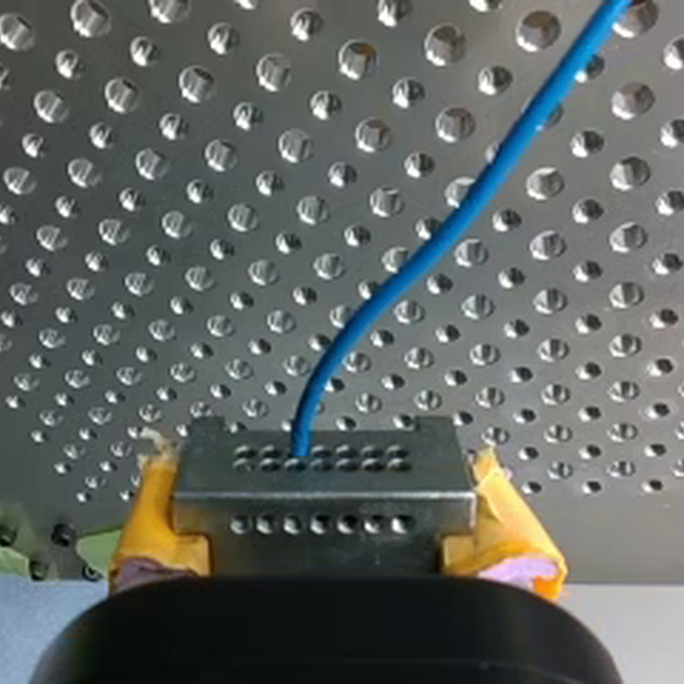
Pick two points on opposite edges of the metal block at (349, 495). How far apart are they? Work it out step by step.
True size ~ 3.9 cm
Endpoints: (175, 495), (474, 495)
Size in the image = 474 - 175 = 299 px
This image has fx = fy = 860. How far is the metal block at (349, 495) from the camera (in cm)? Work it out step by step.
Distance from the camera = focal length * true size / size in the image = 860 * 3.9 / 299 = 11.2 cm
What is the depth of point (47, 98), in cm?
22.3
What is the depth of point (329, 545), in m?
0.117
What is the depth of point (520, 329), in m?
0.263
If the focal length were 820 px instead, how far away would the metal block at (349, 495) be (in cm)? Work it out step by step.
Distance from the camera = focal length * true size / size in the image = 820 * 3.9 / 299 = 10.7 cm
